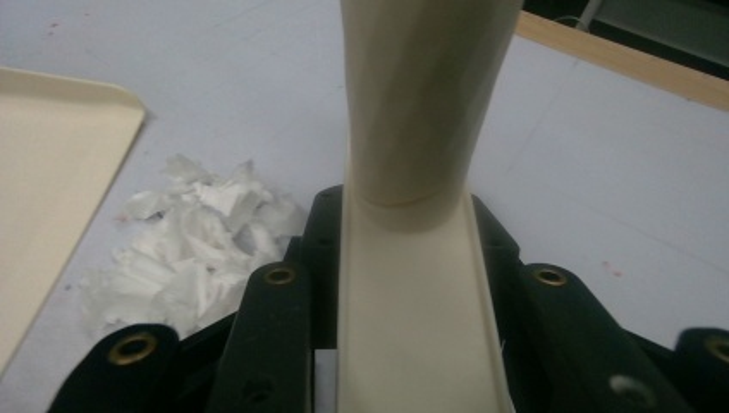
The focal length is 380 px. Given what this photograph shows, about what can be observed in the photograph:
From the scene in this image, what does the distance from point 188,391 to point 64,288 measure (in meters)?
0.13

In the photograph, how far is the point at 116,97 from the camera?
0.716 feet

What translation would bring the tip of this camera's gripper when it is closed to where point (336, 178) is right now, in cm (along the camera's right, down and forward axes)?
(-2.3, -2.1, 8.5)

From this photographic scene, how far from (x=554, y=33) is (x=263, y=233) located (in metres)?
0.34

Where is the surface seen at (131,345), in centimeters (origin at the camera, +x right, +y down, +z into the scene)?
(-3.7, 2.2, 6.0)

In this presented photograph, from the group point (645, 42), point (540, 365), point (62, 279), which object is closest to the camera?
point (540, 365)

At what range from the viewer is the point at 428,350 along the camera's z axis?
0.07m

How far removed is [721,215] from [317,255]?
235 millimetres

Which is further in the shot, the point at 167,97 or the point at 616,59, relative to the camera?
the point at 616,59

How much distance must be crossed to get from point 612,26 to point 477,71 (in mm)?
1622

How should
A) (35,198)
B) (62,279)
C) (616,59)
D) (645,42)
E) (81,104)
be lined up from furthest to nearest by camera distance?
(645,42)
(616,59)
(81,104)
(35,198)
(62,279)

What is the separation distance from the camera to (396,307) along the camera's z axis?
0.236ft

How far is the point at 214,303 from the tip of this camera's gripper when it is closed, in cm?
6.9

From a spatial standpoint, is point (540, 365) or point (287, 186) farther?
point (287, 186)

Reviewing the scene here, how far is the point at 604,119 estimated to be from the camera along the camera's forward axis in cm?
24.5

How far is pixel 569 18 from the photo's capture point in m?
1.37

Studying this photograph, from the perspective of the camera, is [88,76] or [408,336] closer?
[408,336]

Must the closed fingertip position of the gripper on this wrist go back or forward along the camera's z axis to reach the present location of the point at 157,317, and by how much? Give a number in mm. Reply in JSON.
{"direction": "forward", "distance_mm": 26}

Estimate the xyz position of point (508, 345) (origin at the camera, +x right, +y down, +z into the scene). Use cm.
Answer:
(2.8, 2.7, 7.3)

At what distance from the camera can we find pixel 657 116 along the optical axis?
252 mm

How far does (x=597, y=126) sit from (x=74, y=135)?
31.3 cm

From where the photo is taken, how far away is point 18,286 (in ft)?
0.49

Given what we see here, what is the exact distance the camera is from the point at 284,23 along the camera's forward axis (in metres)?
0.29

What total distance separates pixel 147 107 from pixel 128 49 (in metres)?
0.07

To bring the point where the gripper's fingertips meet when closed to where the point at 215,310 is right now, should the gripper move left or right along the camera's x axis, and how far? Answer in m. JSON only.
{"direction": "left", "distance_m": 0.060}

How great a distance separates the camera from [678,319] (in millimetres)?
161

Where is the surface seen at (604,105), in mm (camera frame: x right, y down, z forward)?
(165, -69, 255)
